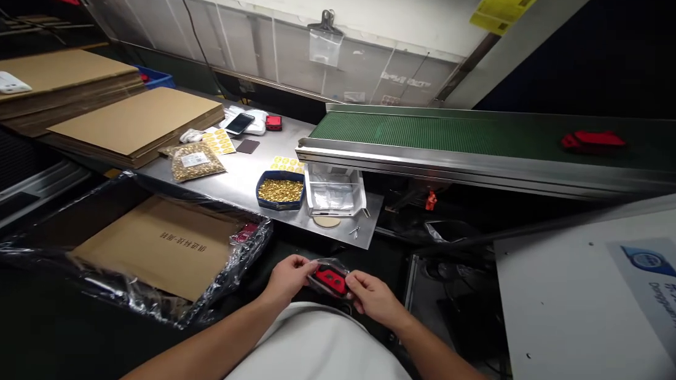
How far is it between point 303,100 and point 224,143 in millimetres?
683

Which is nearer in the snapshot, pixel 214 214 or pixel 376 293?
pixel 376 293

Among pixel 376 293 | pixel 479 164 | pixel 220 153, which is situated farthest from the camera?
pixel 220 153

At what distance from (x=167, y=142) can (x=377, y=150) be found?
80.6 centimetres

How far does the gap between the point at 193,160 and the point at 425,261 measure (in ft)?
4.658

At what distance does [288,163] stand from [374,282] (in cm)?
64.4

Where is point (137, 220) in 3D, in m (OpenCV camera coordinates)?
(-0.749, 0.150, 0.674)

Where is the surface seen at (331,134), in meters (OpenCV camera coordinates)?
(-0.026, -0.273, 0.688)

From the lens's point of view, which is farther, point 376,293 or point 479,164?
point 479,164

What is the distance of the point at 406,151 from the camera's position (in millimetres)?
595

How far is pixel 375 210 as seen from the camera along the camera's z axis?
742 millimetres

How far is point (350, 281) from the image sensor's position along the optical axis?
1.280 feet

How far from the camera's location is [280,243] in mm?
1259

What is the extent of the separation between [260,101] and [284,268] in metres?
1.363

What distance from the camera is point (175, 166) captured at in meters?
0.661

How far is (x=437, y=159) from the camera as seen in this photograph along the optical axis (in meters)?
0.576

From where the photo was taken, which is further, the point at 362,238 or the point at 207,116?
the point at 207,116

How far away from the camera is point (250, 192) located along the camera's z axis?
0.683m

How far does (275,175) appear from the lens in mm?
682

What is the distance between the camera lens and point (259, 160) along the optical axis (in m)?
0.787

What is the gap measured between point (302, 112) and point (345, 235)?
3.429 ft

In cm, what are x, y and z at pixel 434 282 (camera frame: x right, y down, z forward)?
(56.0, 72.2, 119.7)

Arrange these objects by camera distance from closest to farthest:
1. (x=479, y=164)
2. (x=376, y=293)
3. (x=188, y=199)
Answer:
(x=376, y=293) → (x=479, y=164) → (x=188, y=199)
